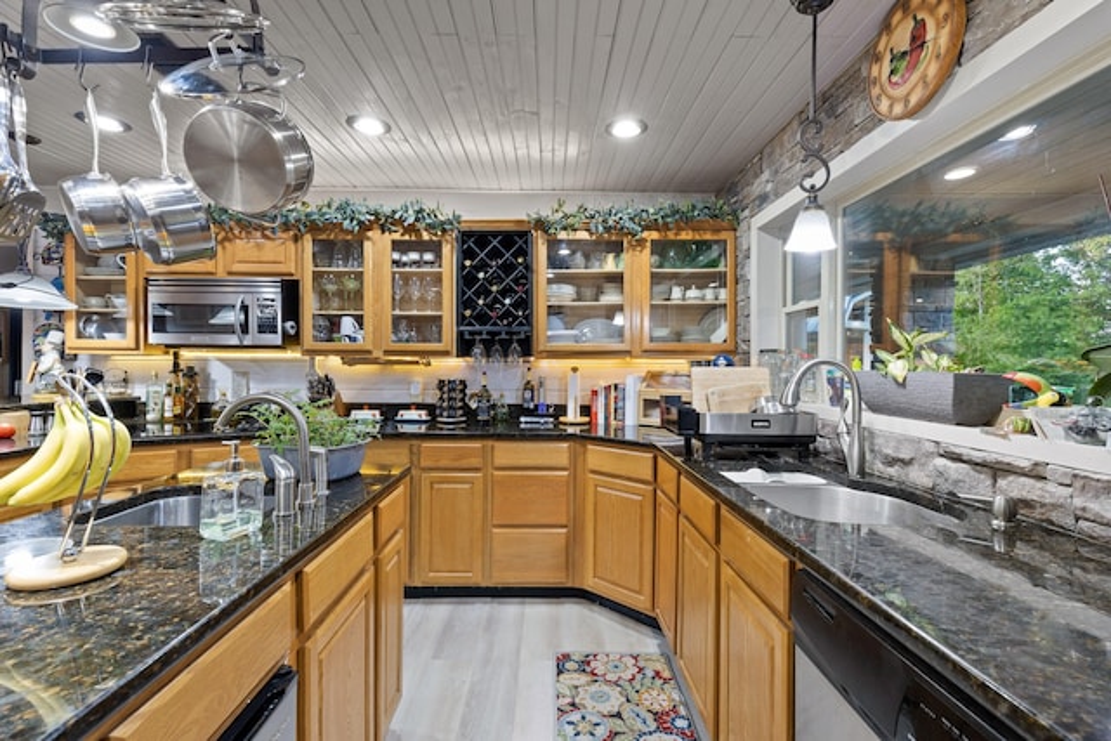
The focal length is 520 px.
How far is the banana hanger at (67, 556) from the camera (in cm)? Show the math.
Endpoints: (84, 375), (25, 592)
Actual size: about 39.8 cm
Apparent size = sqrt((84 - 25)^2 + (592 - 375)^2) = 225 px
Distance = focal length * actual size / apparent size = 520 * 39.8 / 225 = 92.0 cm
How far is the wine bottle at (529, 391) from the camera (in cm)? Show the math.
Endpoints: (528, 365), (528, 412)
Actual size: about 31.9 cm
Apparent size = 412 - 365 = 47 px
Distance = focal length * actual size / apparent size = 520 * 31.9 / 47 = 352.9 cm
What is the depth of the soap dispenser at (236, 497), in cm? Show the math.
Endpoints: (235, 440), (228, 541)
Actual size: about 21.9 cm
Apparent size = sqrt((235 - 228)^2 + (541 - 440)^2) = 101 px
Distance = focal length * actual size / apparent size = 520 * 21.9 / 101 = 112.8 cm
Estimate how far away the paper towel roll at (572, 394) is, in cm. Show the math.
Endpoints: (573, 366), (573, 422)
Actual size: about 36.9 cm
Apparent size = 422 - 366 = 56 px
Distance = focal length * actual size / apparent size = 520 * 36.9 / 56 = 342.6 cm
